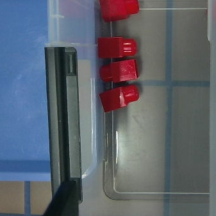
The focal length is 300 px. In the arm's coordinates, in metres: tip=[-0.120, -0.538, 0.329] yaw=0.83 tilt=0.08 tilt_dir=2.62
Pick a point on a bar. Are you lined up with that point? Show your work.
Bar: pixel (117, 45)
Spot straight below the gripper: (156, 107)
Gap right in the image ≈ -0.056 m
Gap up in the image ≈ 0.099 m
Image right, in the arm's axes = (cos(yaw), sin(yaw)) = (cos(0.83), sin(0.83)) = (0.675, 0.738)
Image up, in the arm's axes = (-sin(yaw), cos(yaw)) = (-0.738, 0.675)
Move = gap right × image right + gap up × image up = -0.056 × (0.675, 0.738) + 0.099 × (-0.738, 0.675) = (-0.111, 0.025) m
Goal = tip + move = (-0.120, -0.538) + (-0.111, 0.025) = (-0.231, -0.513) m
Length of the move = √((-0.111)² + 0.025²) = 0.114 m
Lined up (within 0.02 m)? 0.114 ≥ 0.02, so no
